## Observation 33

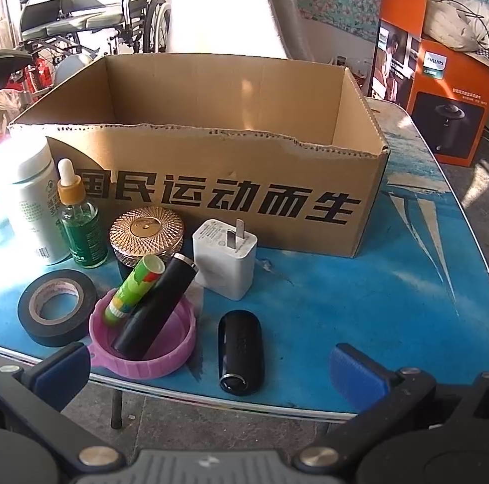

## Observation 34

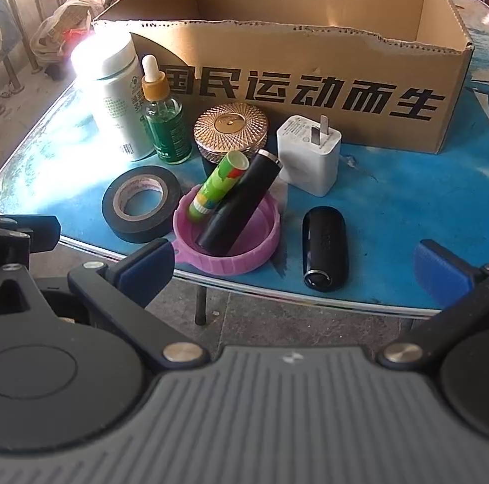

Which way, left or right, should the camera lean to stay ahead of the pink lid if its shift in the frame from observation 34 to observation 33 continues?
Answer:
left
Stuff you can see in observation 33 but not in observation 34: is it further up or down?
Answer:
up
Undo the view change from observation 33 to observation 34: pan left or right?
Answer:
right
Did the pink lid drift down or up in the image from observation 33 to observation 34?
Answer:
up
